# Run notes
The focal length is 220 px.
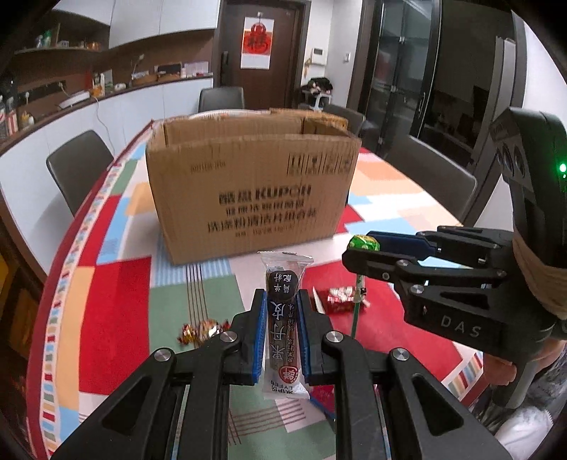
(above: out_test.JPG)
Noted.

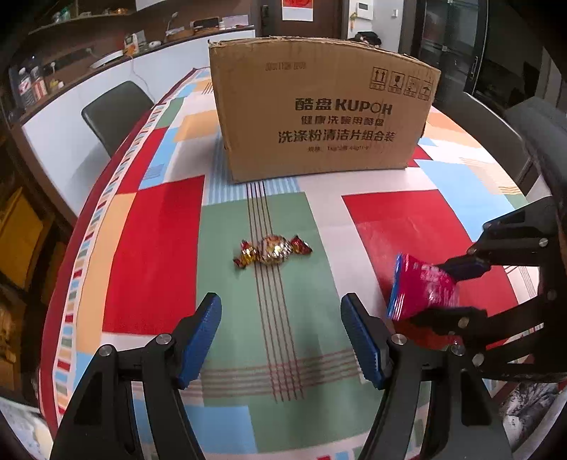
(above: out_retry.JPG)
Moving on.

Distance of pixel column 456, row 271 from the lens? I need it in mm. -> approx. 120 mm
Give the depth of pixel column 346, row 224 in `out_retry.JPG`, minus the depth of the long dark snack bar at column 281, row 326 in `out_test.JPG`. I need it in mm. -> 89 mm
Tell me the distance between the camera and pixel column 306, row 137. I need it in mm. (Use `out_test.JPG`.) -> approx. 197 mm
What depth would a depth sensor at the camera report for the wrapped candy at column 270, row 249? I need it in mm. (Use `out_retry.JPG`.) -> approx. 171 mm
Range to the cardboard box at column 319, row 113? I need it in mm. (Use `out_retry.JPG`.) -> approx. 176 mm
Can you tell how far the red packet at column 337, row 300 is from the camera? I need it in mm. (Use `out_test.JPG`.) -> approx. 222 mm
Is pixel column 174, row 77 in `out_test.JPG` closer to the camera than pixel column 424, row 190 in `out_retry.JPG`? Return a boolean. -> false
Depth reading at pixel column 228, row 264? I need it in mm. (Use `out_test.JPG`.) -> approx. 268 mm
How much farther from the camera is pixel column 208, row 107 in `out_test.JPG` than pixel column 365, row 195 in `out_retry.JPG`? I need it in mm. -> 1208 mm
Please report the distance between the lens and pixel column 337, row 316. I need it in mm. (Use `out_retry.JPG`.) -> approx. 152 mm
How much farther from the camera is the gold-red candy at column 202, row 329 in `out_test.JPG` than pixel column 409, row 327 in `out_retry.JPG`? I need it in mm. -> 44 mm
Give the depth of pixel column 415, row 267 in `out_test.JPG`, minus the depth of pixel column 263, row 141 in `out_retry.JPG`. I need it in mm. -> -86 mm
